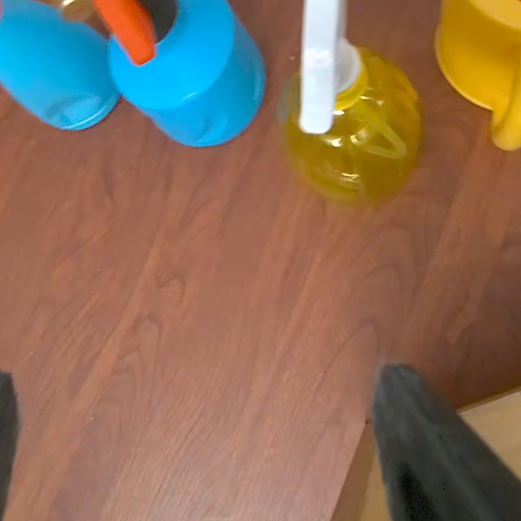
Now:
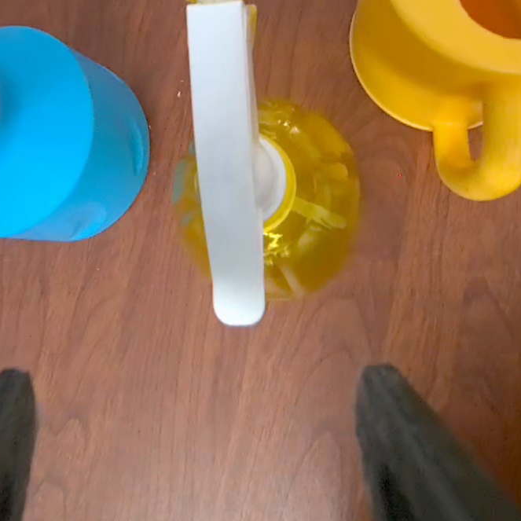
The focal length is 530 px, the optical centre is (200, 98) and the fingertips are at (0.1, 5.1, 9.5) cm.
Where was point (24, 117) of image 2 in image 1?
[189, 29]
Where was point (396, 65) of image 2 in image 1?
[462, 42]
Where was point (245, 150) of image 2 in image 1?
[331, 31]
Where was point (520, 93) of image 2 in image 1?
out of view
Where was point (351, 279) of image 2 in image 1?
[408, 214]
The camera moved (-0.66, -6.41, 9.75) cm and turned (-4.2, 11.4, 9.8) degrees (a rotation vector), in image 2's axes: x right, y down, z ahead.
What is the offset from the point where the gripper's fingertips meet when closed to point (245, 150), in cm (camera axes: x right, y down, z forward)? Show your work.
Match in image 1: (331, 31)
Lens distortion: small
Without the rotation = (331, 31) rotated by (4.2, -11.4, -9.8) degrees = (208, -19)
Disparity in y = -19 − 150 = -169 px
Pixels from centre = -19 − 98 = -117 px
Depth = (focal length × move down − pixels from centre × move ahead) / disparity = (530 × (-6.41) − (-117) × 9.75) / (-169) = (-3397.3 − (-1140.75)) / (-169) = -2256.55 / (-169) = 13.4 cm
Right of the camera = (x − centre x) × depth / focal length = (245 − 200) × 13.4 / 530 = 1.1 cm
Down from the camera = (y − centre y) × depth / focal length = (150 − 98) × 13.4 / 530 = 1.3 cm
From the fingertips = (right, down, depth) − fingertips = (1.1, 1.3, 13.4) − (0.1, 5.1, 9.5) = (1.0, -3.8, 3.9) cm
Between the fingers? no
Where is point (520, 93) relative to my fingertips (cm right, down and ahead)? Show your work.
Match in image 1: out of view, so can't triangulate
Depth ≈ 18.7 cm
Right of the camera = (x − centre x) × depth / focal length = (520 − 200) × 18.7 / 530 = 11.3 cm
Down from the camera = (y − centre y) × depth / focal length = (93 − 98) × 18.7 / 530 = -0.2 cm
From the fingertips = (right, down, depth) − fingertips = (11.3, -0.2, 18.7) − (0.1, 5.1, 9.5) = (11.2, -5.3, 9.2) cm
Between the fingers? no
